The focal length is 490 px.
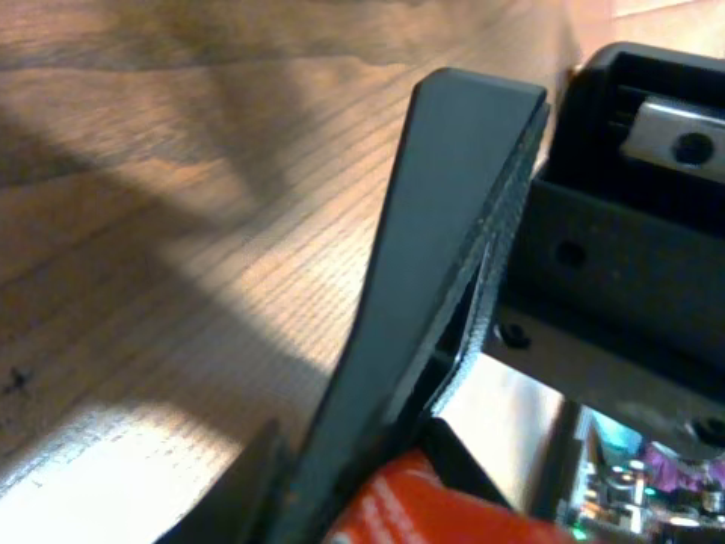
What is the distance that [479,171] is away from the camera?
0.222 feet

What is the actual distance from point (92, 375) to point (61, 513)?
26mm

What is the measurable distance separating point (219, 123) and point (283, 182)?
0.084 ft

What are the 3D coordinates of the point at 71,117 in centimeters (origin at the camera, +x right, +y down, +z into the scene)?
(-5.2, -2.8, 8.5)

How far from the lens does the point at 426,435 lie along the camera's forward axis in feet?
0.276

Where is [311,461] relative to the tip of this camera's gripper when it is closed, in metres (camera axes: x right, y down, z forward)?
(-0.001, -0.012, -0.039)

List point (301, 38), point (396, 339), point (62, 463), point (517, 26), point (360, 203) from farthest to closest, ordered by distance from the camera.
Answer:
point (517, 26) → point (360, 203) → point (301, 38) → point (62, 463) → point (396, 339)

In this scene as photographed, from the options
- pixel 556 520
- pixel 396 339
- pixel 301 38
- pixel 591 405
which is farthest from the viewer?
pixel 556 520

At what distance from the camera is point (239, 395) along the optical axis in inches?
4.94

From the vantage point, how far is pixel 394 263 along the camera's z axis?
0.064m

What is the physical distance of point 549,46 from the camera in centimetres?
39.1

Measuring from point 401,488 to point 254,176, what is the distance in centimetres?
8.7

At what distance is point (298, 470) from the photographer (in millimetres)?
56

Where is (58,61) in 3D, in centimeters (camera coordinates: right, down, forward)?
(-5.3, -3.7, 8.2)

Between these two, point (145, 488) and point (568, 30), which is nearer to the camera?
point (145, 488)

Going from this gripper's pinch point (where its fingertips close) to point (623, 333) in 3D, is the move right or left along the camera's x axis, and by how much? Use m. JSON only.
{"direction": "right", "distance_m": 0.057}

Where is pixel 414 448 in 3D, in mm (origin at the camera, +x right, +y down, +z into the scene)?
(8, 29, 81)

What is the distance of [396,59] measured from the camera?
18.4cm

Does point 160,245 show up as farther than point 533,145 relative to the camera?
Yes

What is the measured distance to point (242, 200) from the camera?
122 mm

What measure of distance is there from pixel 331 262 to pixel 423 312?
0.097m

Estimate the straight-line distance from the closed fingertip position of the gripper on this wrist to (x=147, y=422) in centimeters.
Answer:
4.2

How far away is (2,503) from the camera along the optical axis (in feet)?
0.260

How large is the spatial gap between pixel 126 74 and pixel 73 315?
47mm

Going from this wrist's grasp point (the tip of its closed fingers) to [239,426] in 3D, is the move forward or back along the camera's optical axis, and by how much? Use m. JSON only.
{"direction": "forward", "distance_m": 0.031}

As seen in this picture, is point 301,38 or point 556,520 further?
point 556,520

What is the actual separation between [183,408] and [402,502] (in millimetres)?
67
